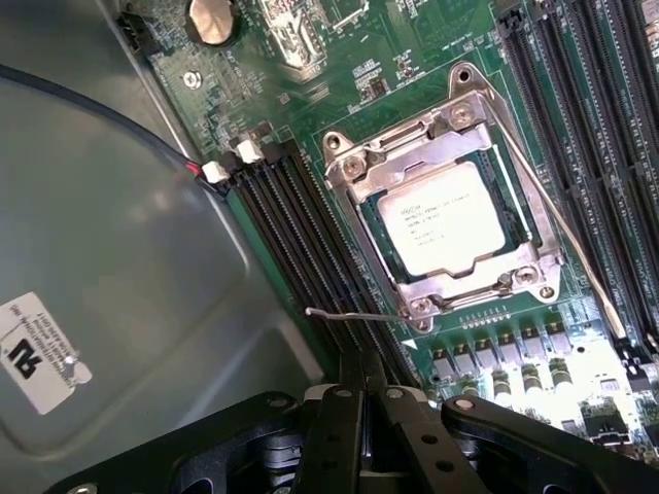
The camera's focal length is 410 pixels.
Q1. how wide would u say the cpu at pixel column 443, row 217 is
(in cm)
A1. roughly 4.4 cm

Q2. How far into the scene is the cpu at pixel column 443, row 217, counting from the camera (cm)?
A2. roughly 16.4 cm

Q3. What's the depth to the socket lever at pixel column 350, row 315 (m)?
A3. roughly 0.202 m

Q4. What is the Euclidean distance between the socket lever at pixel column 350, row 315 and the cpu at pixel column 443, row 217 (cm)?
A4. roughly 6.9 cm

